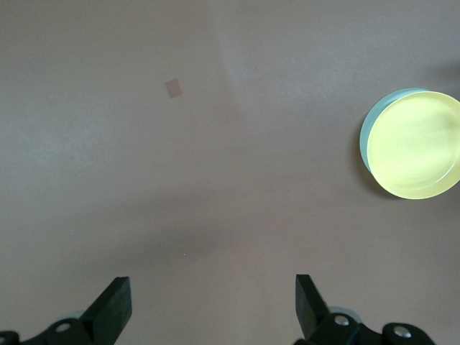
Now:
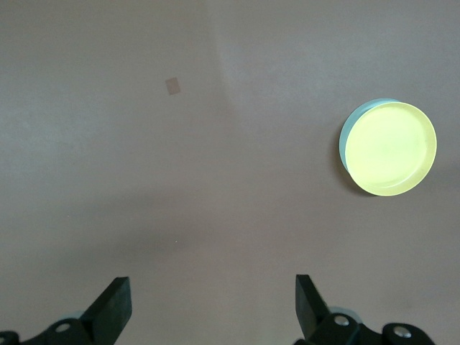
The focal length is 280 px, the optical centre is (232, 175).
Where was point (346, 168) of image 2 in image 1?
[369, 169]
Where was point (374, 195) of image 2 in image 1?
[403, 199]
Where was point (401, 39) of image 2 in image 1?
[429, 18]
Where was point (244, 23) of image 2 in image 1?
[247, 14]
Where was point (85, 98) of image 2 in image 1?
[84, 106]
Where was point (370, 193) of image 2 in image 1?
[397, 196]
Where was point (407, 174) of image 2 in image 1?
[441, 173]
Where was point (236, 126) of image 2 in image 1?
[243, 127]
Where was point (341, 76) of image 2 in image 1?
[358, 66]
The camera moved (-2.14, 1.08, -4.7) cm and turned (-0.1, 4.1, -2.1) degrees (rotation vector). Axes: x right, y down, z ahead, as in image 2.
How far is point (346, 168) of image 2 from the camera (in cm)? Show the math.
In image 1: (369, 169)
Lens distortion: small
Corrected for the turn = (369, 169) rotated by (0.1, -4.1, 2.1) degrees = (345, 173)
Disparity in y = 173 - 168 = 5 px, too small to triangulate
Estimated depth ~ 56.6 cm
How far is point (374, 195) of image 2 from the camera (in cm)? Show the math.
In image 1: (403, 199)
Lens distortion: small
Corrected for the turn = (403, 199) rotated by (0.1, -4.1, 2.1) degrees = (376, 203)
Disparity in y = 203 - 195 = 8 px, too small to triangulate
Estimated depth ~ 59.6 cm
